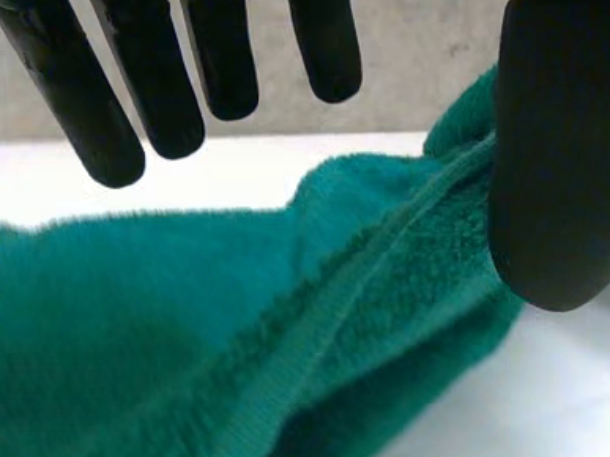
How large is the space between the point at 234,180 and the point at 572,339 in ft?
1.059

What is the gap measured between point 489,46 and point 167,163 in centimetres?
47.7

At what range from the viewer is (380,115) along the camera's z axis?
2.579 feet

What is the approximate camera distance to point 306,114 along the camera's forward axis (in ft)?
2.434

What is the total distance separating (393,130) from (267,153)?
0.210m

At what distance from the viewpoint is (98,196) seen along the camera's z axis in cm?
49.6

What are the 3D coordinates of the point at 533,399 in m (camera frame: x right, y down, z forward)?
(0.113, 0.085, 0.304)

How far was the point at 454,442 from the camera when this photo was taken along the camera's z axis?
0.904 feet

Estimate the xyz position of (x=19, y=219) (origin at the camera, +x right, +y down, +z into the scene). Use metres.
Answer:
(-0.201, -0.006, 0.435)

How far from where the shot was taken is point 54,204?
470 millimetres

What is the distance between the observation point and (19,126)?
615 mm

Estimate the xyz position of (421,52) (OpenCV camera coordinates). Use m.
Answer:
(0.148, -0.223, 0.782)

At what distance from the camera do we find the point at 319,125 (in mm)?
753

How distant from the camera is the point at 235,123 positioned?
27.85 inches

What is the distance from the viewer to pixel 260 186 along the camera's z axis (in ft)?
1.807
